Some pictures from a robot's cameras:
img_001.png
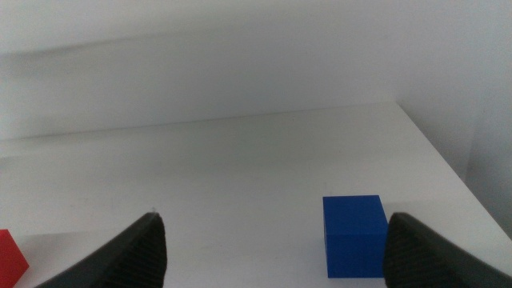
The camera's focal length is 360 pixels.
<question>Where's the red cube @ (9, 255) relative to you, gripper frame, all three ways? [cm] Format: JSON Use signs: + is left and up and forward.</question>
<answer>{"left_cm": 24.1, "up_cm": -14.8, "forward_cm": 18.4}</answer>
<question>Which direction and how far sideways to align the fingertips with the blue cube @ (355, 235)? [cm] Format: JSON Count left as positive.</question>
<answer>{"left_cm": -7.2}</answer>
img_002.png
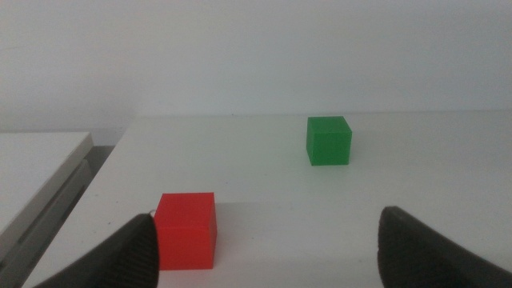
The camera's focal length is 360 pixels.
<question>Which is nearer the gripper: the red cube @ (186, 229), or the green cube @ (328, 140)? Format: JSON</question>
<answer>{"value": "red cube"}</answer>
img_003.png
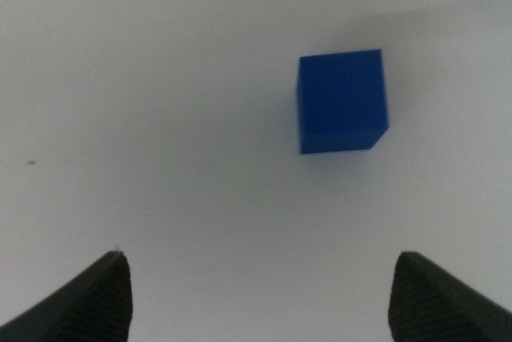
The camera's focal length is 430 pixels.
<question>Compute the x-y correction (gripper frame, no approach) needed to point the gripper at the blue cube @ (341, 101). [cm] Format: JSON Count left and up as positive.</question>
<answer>{"left_cm": -5.5, "up_cm": 2.0}</answer>
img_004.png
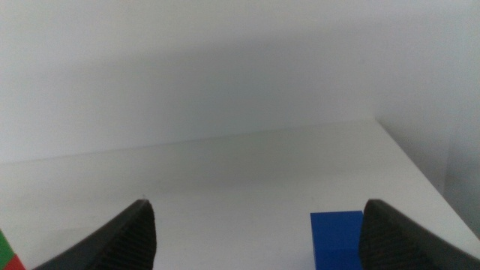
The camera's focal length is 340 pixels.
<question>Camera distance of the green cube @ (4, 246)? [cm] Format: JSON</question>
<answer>{"value_cm": 33.4}</answer>
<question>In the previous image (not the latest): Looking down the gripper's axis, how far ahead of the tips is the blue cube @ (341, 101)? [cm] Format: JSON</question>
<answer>{"value_cm": 15.3}</answer>
